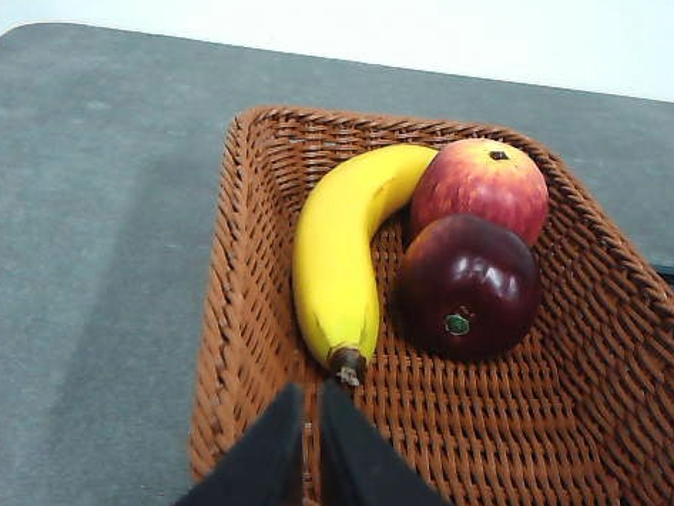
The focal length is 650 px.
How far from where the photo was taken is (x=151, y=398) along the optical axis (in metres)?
0.268

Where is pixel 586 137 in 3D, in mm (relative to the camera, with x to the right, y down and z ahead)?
(232, -108, 613)

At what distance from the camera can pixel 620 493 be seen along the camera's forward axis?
0.834 feet

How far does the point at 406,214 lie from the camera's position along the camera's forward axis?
0.391 meters

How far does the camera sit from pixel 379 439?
0.098 meters

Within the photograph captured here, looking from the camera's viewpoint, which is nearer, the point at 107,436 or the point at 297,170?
the point at 107,436

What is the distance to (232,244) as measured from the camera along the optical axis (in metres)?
0.263

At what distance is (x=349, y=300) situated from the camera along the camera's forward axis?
0.268 m

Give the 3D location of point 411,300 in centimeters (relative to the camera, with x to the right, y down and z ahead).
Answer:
(3.3, 2.1, 29.1)

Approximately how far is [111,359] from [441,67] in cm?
54.2

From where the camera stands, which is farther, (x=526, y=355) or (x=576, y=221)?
(x=576, y=221)

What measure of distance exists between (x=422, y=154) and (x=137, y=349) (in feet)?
0.633

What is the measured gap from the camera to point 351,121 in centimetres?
39.0

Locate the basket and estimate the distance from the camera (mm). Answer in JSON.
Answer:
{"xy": [274, 375], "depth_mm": 256}

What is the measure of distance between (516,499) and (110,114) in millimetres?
401

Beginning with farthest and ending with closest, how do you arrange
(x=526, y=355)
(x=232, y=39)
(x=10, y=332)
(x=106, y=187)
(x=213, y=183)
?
(x=232, y=39) → (x=213, y=183) → (x=106, y=187) → (x=526, y=355) → (x=10, y=332)

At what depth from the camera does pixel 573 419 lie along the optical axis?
28.4 centimetres

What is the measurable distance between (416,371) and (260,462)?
207 millimetres
